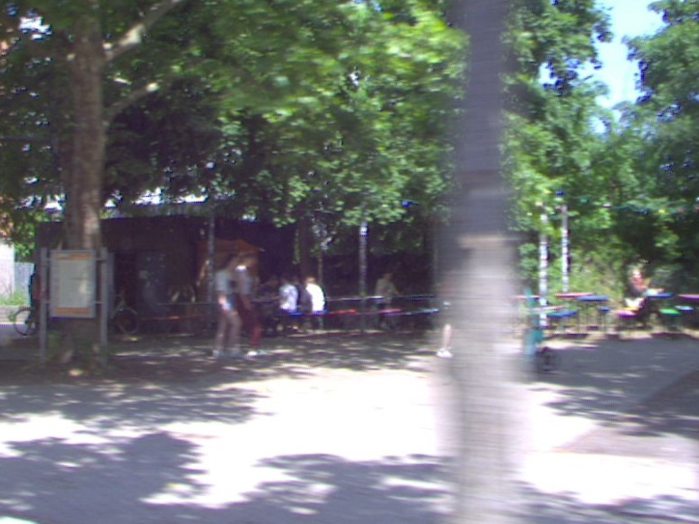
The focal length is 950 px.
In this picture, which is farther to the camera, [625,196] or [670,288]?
[625,196]

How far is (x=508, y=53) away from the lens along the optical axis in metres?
2.63

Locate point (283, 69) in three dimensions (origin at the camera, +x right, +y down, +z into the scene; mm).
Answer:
(-685, -1904, 9790)

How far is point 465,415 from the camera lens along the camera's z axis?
353 inches

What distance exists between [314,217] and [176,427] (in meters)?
17.2

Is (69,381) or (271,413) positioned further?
(69,381)

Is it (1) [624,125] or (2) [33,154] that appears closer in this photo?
(2) [33,154]

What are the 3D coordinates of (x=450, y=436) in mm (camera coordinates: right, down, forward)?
(833, 1398, 7909)

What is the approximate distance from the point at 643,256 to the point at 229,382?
17.3 m

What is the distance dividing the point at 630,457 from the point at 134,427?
163 inches

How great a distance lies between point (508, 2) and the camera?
264 cm

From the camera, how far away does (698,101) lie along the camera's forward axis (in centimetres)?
2567

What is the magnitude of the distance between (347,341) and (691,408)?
958 cm

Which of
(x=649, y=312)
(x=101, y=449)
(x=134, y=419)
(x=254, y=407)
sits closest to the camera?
(x=101, y=449)

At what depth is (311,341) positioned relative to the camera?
18.6 m

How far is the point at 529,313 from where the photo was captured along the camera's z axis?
2.68m

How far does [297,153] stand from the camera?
15793mm

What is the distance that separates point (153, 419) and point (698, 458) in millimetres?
4706

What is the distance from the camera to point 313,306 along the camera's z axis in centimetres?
2129

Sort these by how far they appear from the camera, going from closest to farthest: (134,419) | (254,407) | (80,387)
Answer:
(134,419), (254,407), (80,387)

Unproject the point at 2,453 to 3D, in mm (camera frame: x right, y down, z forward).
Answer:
(-2680, 1424, 7158)

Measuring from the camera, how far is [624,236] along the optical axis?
84.4ft

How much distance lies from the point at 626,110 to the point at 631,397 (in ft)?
69.6
